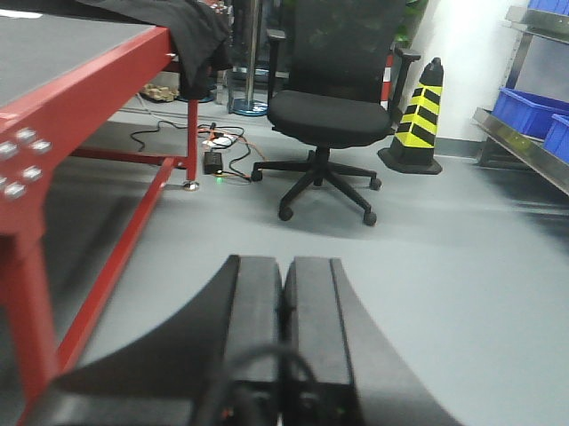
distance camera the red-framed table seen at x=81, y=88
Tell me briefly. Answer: The distance between the lens and the red-framed table seen at x=81, y=88 is 0.70 meters.
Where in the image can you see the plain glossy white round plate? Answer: I don't see any plain glossy white round plate in this image.
